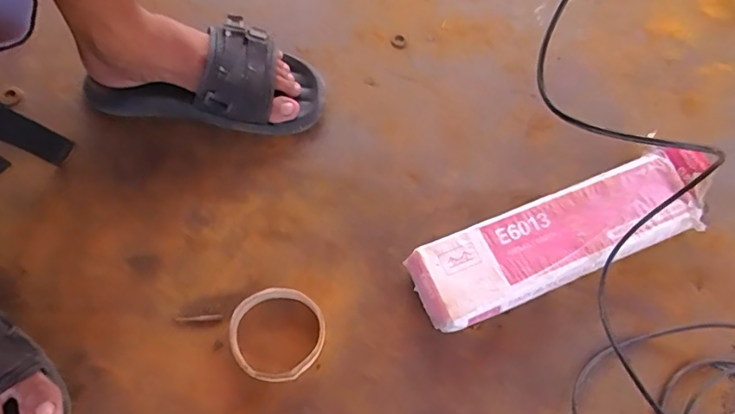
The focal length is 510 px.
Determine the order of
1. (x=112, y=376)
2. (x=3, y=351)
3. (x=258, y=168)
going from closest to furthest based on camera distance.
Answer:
1. (x=3, y=351)
2. (x=112, y=376)
3. (x=258, y=168)

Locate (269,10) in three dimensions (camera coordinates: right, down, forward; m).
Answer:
(-0.128, -0.257, 0.667)

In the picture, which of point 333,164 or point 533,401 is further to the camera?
point 333,164

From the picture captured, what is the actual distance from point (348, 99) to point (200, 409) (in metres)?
0.372

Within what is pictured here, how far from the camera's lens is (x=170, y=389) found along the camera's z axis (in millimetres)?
473

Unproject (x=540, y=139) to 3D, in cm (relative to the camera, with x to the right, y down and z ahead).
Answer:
(20.7, -8.1, 61.3)

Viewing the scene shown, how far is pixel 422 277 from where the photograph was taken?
499 mm

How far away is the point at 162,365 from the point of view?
0.483m

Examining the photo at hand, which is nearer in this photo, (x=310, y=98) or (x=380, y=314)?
(x=380, y=314)

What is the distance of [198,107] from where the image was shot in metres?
0.571

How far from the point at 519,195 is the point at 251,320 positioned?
0.319 meters

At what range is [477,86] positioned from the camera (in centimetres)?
63.8

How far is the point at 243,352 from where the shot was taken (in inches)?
19.20

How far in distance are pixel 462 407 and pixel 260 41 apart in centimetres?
43.8

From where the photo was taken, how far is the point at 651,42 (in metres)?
0.687

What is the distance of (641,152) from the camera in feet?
1.908

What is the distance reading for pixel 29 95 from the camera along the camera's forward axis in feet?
1.935

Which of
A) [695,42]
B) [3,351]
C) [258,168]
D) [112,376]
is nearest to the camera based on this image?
[3,351]

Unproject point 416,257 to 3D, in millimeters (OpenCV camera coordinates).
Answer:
(48, 50, 504)

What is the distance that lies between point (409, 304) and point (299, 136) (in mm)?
232

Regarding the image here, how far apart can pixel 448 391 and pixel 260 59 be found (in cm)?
39.7

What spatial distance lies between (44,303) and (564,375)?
51.2 centimetres
